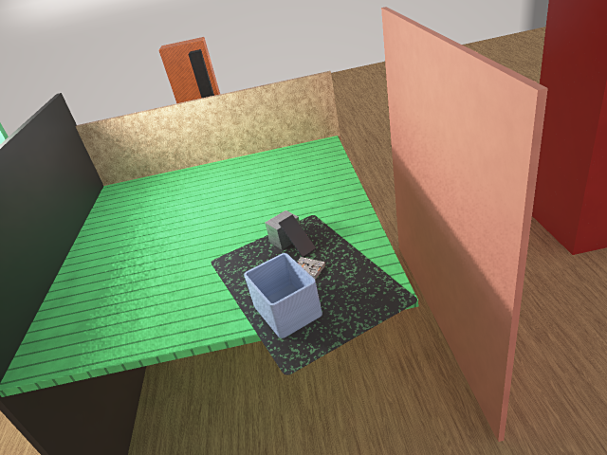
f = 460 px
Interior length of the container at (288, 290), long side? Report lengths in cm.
15
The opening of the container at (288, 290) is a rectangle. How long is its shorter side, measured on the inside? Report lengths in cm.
12
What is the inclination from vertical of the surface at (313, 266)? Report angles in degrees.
90
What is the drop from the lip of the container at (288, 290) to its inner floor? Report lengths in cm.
11
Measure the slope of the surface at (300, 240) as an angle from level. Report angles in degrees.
44
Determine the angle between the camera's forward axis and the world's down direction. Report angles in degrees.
56
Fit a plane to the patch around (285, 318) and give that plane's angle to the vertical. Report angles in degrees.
0
